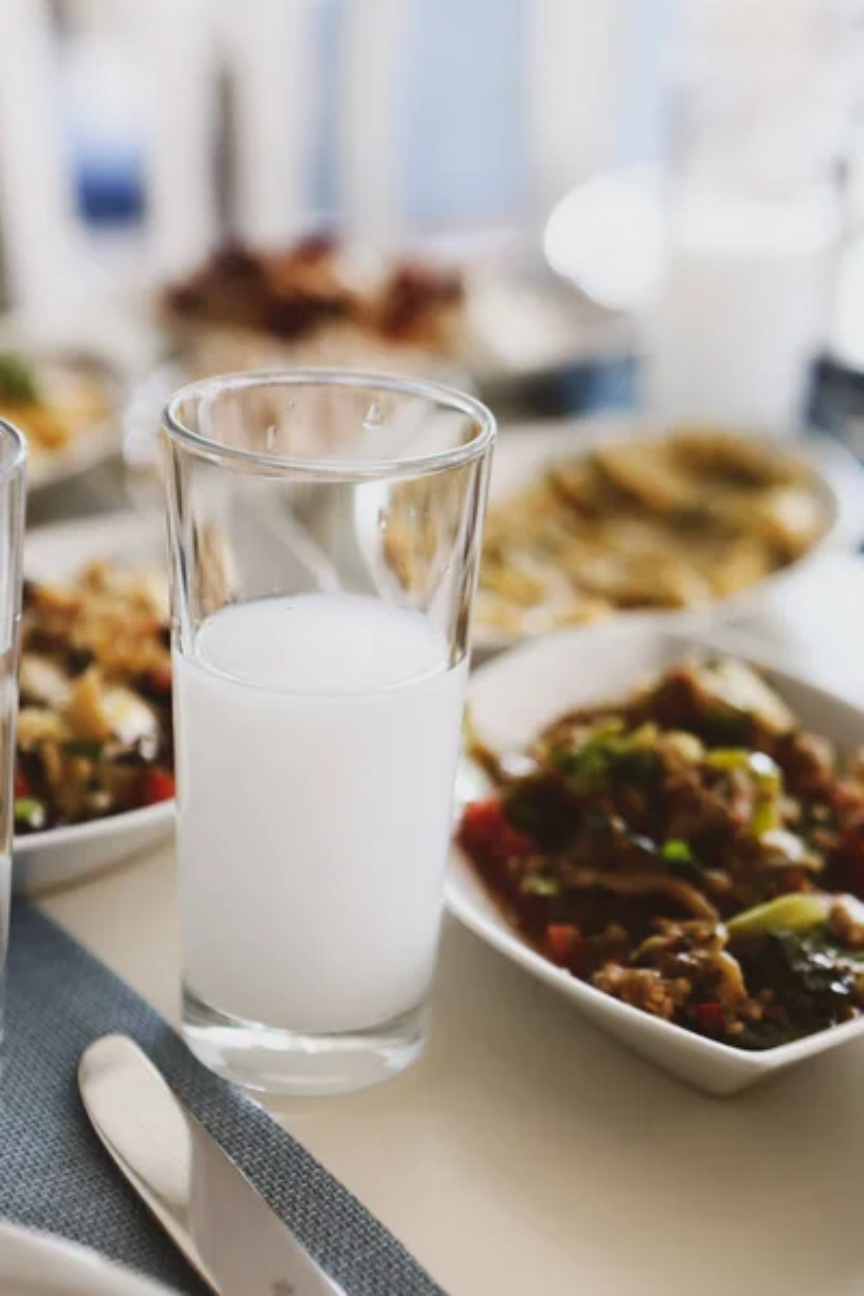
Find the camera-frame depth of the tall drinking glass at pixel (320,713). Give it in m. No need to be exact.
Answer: 0.45 meters
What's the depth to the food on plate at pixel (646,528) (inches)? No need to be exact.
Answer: 30 inches
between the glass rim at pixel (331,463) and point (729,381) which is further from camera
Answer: point (729,381)
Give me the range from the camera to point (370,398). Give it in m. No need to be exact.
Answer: 0.48 meters
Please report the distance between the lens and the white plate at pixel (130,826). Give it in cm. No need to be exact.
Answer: 51 centimeters
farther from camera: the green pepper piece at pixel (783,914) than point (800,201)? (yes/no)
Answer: no
